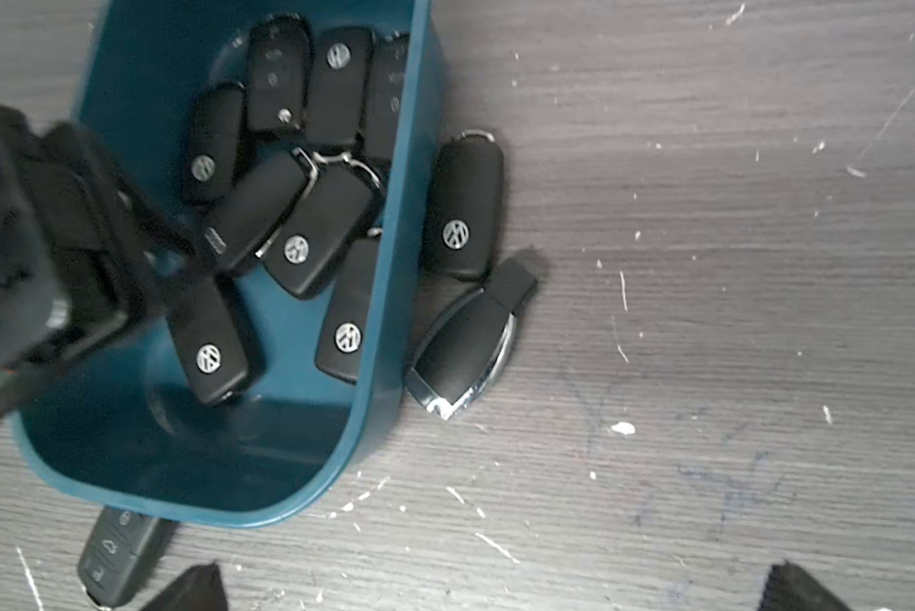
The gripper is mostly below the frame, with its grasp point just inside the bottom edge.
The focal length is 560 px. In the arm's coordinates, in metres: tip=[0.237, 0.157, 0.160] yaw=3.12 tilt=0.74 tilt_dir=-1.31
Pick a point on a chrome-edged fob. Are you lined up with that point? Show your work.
Chrome-edged fob: pixel (471, 346)
Where the gripper would land if lowered straight down: (601, 487)
Offset right in the picture ≈ -0.054 m
Offset up in the picture ≈ 0.056 m
Picture right, in the arm's axes = (cos(yaw), sin(yaw)) = (cos(3.12), sin(3.12)) = (-1.000, 0.022)
Picture up, in the arm's axes = (-sin(yaw), cos(yaw)) = (-0.022, -1.000)
Move = offset right · picture right + offset up · picture up = -0.054 · (-1.000, 0.022) + 0.056 · (-0.022, -1.000) = (0.053, -0.057) m
New position = tip + move = (0.237, 0.157) + (0.053, -0.057) = (0.290, 0.100) m
Length of the move = √(0.053² + (-0.057)²) = 0.078 m
Lined up (within 0.02 m)? 0.078 ≥ 0.02, so no
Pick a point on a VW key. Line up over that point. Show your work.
VW key: pixel (463, 206)
Where the gripper would land if lowered straight down: (601, 487)
Offset right in the picture ≈ -0.060 m
Offset up in the picture ≈ 0.117 m
Picture right, in the arm's axes = (cos(yaw), sin(yaw)) = (cos(3.12), sin(3.12)) = (-1.000, 0.022)
Picture up, in the arm's axes = (-sin(yaw), cos(yaw)) = (-0.022, -1.000)
Move = offset right · picture right + offset up · picture up = -0.060 · (-1.000, 0.022) + 0.117 · (-0.022, -1.000) = (0.057, -0.118) m
New position = tip + move = (0.237, 0.157) + (0.057, -0.118) = (0.294, 0.039) m
Length of the move = √(0.057² + (-0.118)²) = 0.131 m
Lined up to begin with (within 0.02 m)? 0.131 ≥ 0.02, so no
